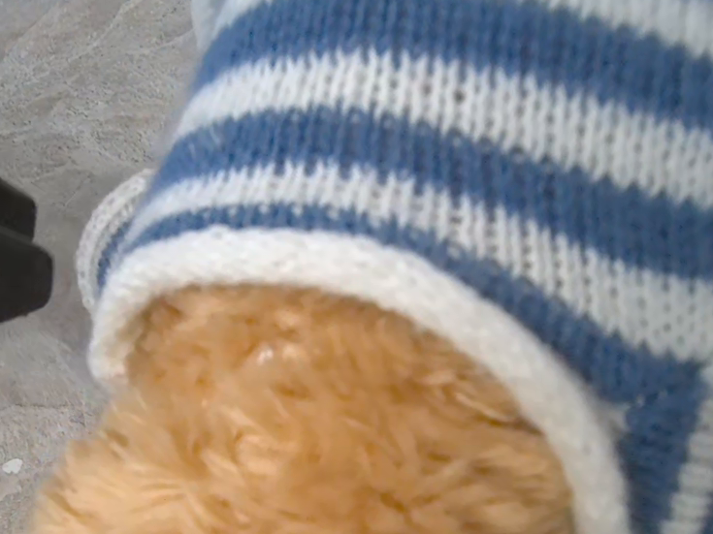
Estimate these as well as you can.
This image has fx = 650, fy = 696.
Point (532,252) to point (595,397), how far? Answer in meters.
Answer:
0.018 m
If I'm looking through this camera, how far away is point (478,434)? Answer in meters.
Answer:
0.076 m
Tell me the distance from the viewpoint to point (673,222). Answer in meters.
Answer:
0.082 m
